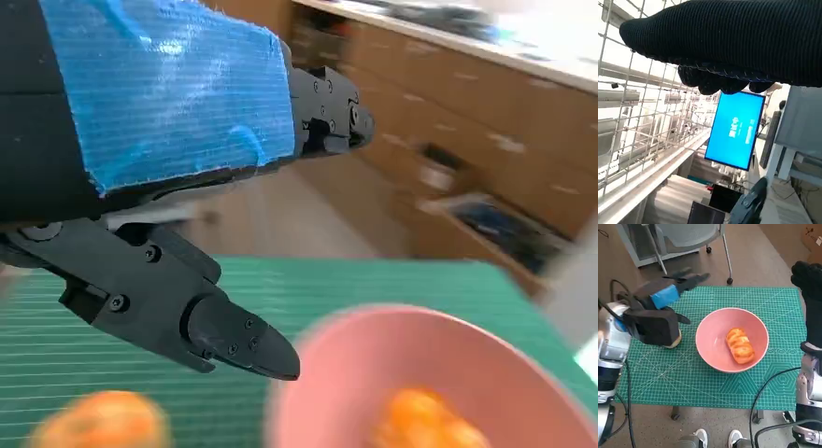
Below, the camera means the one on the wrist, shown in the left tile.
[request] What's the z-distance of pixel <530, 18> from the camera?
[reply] The camera is 1634 mm from pixel <530, 18>.
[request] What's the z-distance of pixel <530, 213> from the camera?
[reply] The camera is 1495 mm from pixel <530, 213>.
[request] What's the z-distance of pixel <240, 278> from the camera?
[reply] The camera is 414 mm from pixel <240, 278>.
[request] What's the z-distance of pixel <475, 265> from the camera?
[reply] The camera is 505 mm from pixel <475, 265>.
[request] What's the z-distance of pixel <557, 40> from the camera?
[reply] The camera is 1556 mm from pixel <557, 40>.
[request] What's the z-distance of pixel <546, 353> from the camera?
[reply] The camera is 385 mm from pixel <546, 353>.
